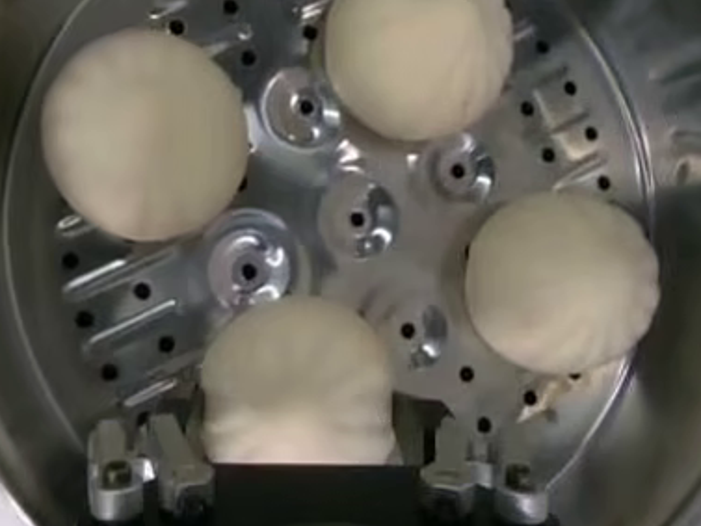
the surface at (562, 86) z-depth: 284 mm.
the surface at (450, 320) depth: 261 mm.
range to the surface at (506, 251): 244 mm.
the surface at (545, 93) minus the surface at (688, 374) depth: 46 mm.
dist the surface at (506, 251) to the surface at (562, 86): 91 mm.
